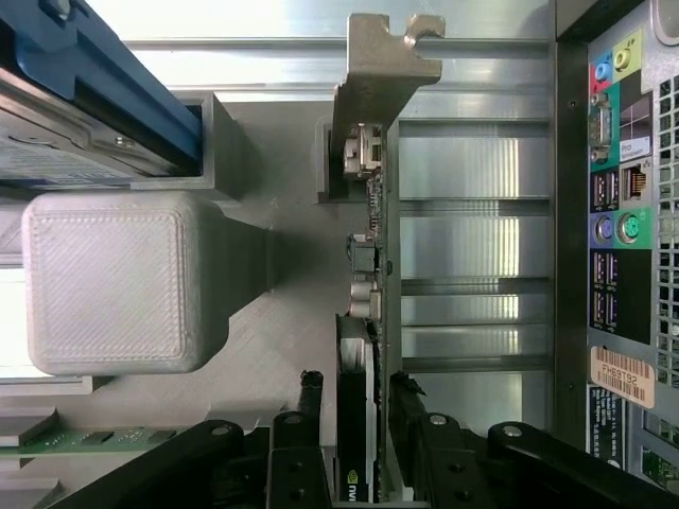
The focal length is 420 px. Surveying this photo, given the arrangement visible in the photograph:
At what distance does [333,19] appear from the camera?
0.676 ft

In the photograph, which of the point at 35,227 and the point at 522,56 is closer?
the point at 35,227

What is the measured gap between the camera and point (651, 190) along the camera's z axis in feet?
0.512

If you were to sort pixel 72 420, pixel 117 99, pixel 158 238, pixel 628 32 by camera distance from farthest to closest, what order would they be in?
1. pixel 72 420
2. pixel 628 32
3. pixel 117 99
4. pixel 158 238

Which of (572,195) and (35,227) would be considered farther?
(572,195)

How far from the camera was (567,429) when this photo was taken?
0.199 meters

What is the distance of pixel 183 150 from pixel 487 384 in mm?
179

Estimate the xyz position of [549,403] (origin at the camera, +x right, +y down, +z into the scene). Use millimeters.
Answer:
(105, 72, 207)

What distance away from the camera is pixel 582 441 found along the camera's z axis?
19.8 cm

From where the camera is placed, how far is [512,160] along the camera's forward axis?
0.209 m

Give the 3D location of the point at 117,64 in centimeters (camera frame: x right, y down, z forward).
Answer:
(-5.4, -4.7, 10.0)

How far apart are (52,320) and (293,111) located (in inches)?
6.40

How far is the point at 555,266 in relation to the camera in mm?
196

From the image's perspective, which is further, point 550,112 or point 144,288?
point 550,112

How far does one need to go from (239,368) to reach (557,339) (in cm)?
15.4

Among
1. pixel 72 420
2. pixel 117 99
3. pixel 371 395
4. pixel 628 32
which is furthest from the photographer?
pixel 72 420

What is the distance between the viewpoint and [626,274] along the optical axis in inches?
6.72

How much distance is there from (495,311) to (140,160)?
17.4 cm

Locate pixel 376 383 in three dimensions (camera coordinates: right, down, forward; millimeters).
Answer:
(12, 38, 130)

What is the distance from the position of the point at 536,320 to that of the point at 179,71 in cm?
21.9

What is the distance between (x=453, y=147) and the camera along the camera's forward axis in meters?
0.209

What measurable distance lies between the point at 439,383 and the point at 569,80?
0.158 m

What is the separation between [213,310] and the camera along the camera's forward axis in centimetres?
6.9
